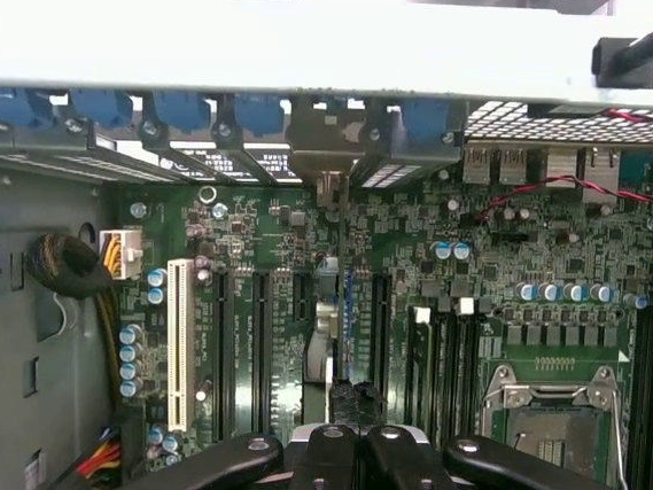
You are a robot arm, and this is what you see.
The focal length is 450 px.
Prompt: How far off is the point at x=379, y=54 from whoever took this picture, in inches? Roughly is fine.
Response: 3 inches

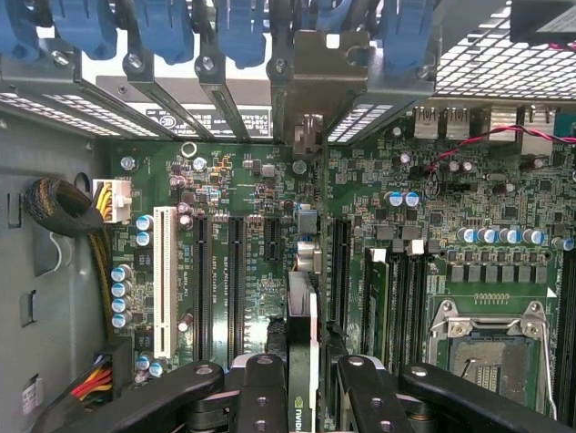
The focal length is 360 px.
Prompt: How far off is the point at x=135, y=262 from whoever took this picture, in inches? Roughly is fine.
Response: 8 inches

